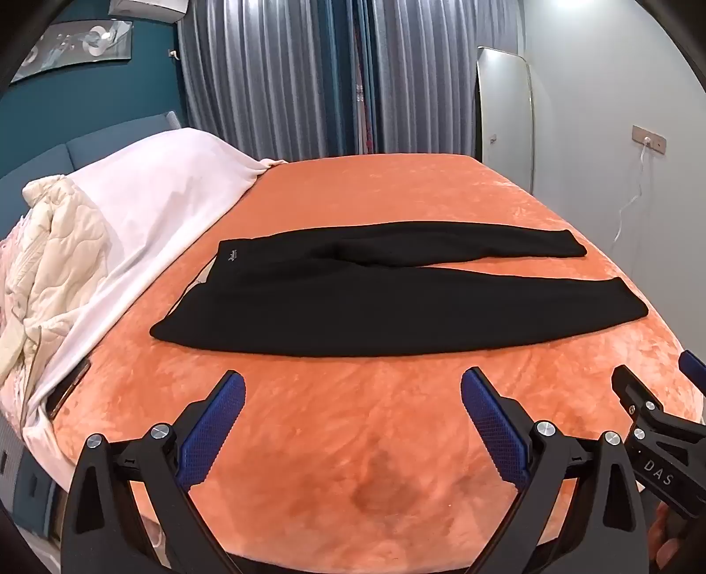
Range to the spot at column 471, row 230?
56.4 cm
Can you tell if the white sheet @ column 167, row 203 is closer to the camera than the spot at column 381, row 164?
Yes
the orange bed cover @ column 353, row 419 further than 15 cm from cam
Yes
Please estimate how far the orange bed cover @ column 353, row 419 lies from the white sheet @ column 167, row 203.
79.8 cm
Is it more than 40 cm from the camera to the spot at column 372, row 525?
No
What is the depth value of the spot at column 384, row 483?
21.2 cm
